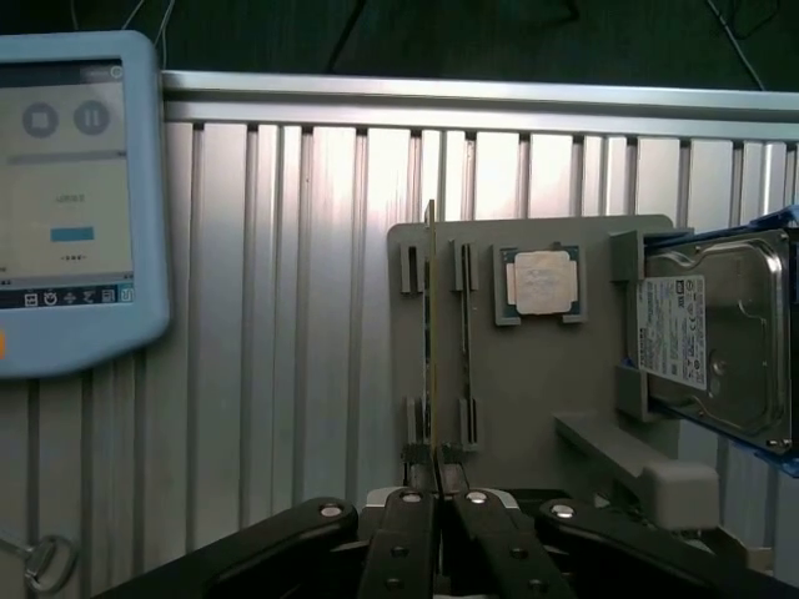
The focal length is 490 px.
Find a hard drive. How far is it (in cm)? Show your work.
Position in the image: (717, 293)
Endpoints: (717, 233), (717, 431)
Size in pixels = 431 - 233 = 198 px
True size ≈ 10.3 cm
Distance = focal length × true size / size in pixels = 490 × 10.3 / 198 = 25.5 cm
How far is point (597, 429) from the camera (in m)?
0.32
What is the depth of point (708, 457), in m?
0.37
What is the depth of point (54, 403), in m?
0.36
